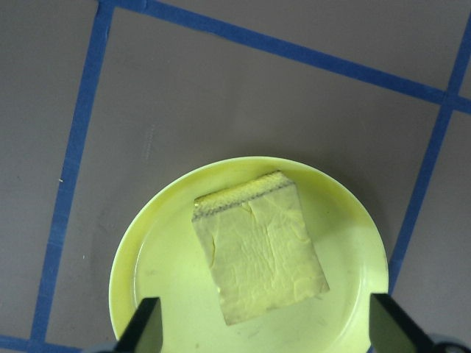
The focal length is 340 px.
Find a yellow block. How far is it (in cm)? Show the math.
Position in the image: (259, 248)
Edge pixels: (208, 263), (307, 231)
Apparent span = √((307 - 208)² + (263 - 231)²) = 104 px
Actual span ≈ 5.4 cm
Depth = focal length · actual span / apparent span = 340 · 5.4 / 104 = 17.7 cm
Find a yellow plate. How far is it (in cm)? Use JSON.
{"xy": [354, 295], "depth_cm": 24.9}
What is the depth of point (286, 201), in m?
0.175
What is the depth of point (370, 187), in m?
0.244
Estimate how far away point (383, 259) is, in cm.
23.5
